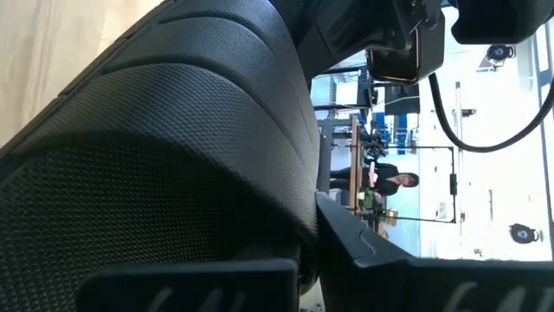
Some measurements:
dist the point at (241, 36) to the point at (473, 159) (meters)?
Answer: Close to 4.1 meters.
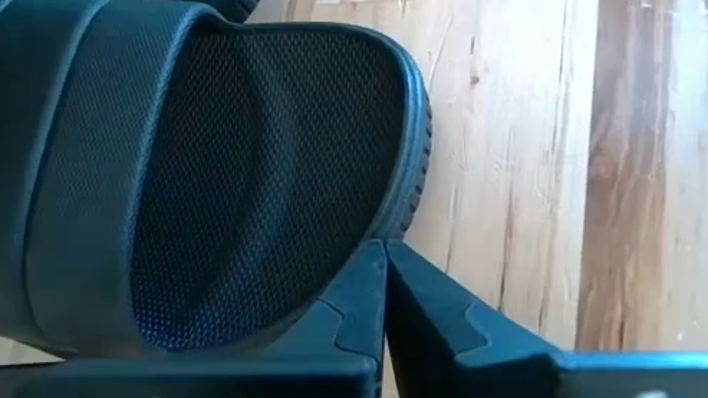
dist the point at (443, 338) to the point at (448, 58) (meters)?
Answer: Close to 0.1 meters.
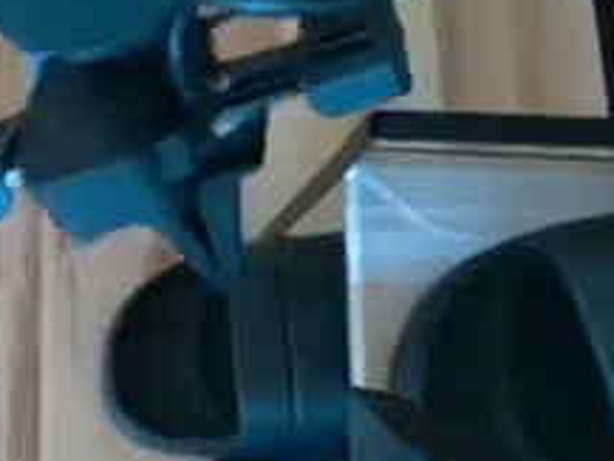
dist the point at (137, 272) to the point at (493, 304) (meters)?
Answer: Close to 0.2 meters.
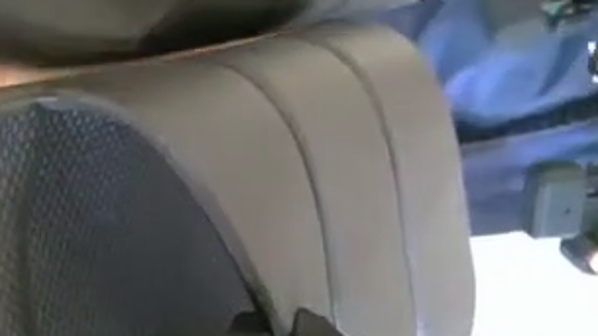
dist the point at (528, 61) to the point at (378, 217) (meters)?
Answer: Close to 0.5 meters.
